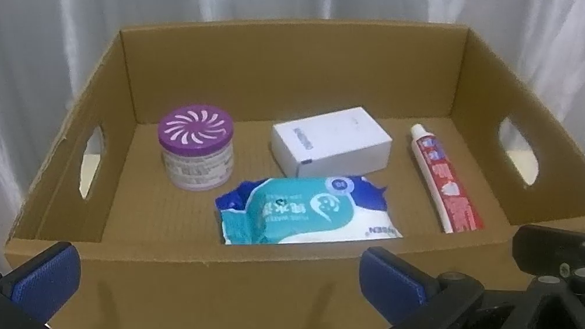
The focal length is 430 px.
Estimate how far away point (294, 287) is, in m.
0.195
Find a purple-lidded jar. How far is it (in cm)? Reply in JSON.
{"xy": [197, 147], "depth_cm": 33.7}
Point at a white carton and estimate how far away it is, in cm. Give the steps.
Location: (330, 140)
Opposite edges: (275, 157), (389, 135)
Apparent size = sqrt((389 - 275)**2 + (157 - 135)**2) = 116 px
Real size ~ 10.2 cm
Distance from the camera = focal length * real size / apparent size = 430 * 10.2 / 116 = 37.8 cm
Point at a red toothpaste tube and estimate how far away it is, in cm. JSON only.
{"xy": [447, 185], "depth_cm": 32.5}
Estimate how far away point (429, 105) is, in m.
0.414
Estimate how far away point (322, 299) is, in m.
0.204
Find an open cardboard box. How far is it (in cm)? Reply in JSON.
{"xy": [219, 287], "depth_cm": 19.3}
